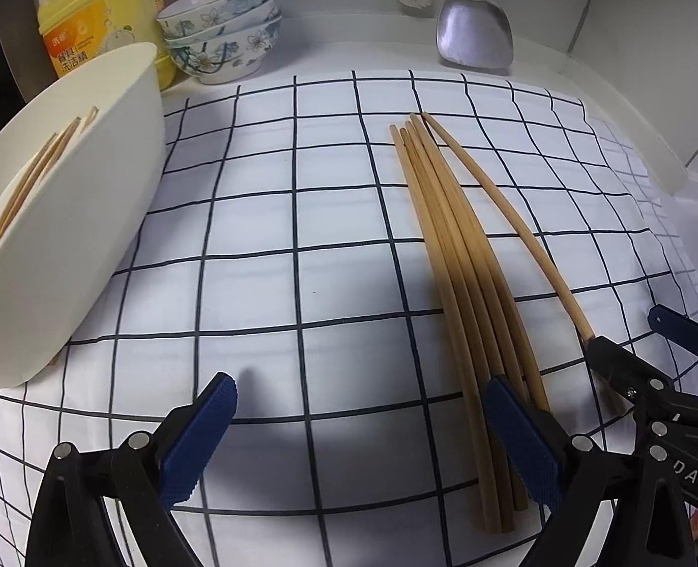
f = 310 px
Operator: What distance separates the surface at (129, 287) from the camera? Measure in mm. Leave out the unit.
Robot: 135
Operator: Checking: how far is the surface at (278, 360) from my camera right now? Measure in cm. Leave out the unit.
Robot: 12.4
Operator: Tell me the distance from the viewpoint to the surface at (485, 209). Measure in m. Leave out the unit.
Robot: 0.166
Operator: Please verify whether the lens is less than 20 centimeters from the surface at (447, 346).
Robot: yes
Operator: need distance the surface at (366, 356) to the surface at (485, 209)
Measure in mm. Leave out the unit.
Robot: 110
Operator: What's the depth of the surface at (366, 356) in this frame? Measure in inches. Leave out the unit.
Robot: 5.0
